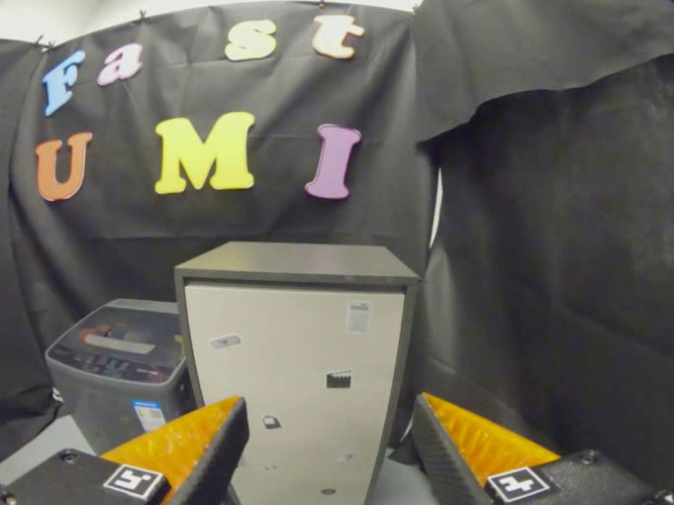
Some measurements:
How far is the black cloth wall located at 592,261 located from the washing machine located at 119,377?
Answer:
It comes to 36.2 inches.
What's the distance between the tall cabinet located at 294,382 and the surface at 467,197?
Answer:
Around 28.8 inches.
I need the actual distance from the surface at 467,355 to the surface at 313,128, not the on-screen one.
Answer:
Around 38.9 inches.
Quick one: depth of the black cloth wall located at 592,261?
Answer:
I'd say 17.0 inches.
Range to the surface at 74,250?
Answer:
I'd estimate 39.5 inches.
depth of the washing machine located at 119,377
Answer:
Looks like 19.5 inches.
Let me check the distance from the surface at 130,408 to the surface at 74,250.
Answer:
Roughly 35.9 inches in a straight line.
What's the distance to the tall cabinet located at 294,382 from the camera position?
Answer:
22.0 inches from the camera.
